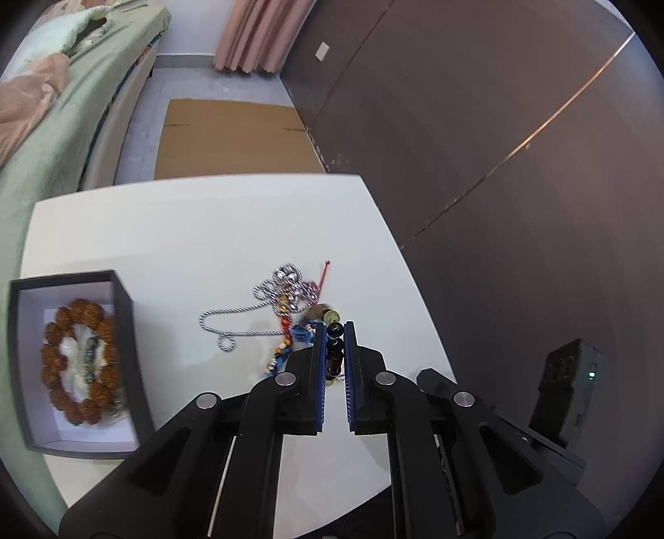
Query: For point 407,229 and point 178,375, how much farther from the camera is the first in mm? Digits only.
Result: 587
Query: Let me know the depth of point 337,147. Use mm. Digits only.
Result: 966
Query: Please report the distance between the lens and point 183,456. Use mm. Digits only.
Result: 43
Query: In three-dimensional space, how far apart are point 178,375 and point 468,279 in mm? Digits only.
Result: 642
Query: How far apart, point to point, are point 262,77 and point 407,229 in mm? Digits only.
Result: 1384
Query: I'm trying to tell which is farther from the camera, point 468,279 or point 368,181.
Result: point 368,181
